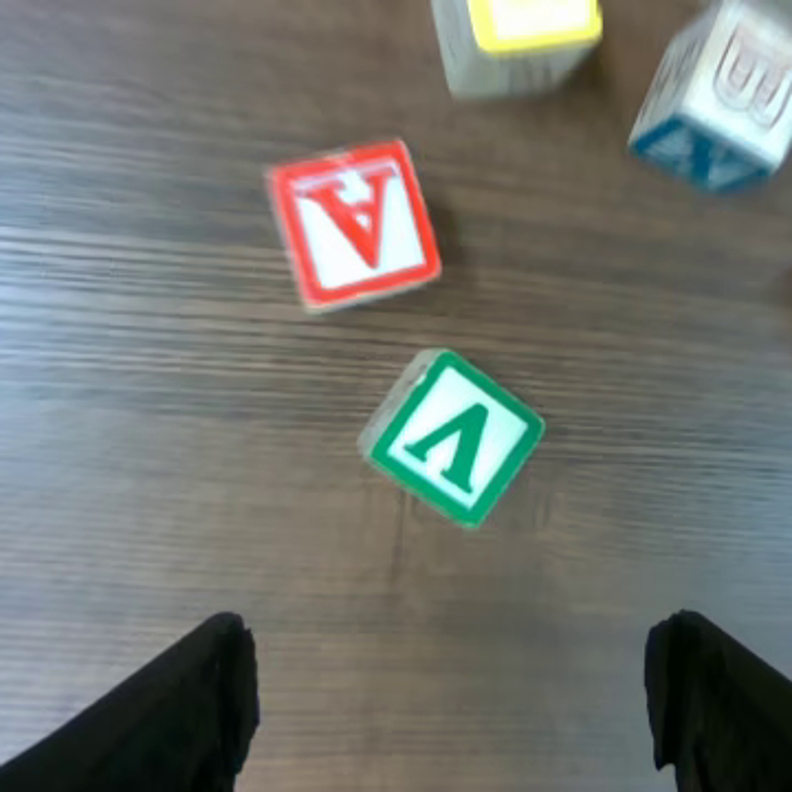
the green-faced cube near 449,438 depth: 157 millimeters
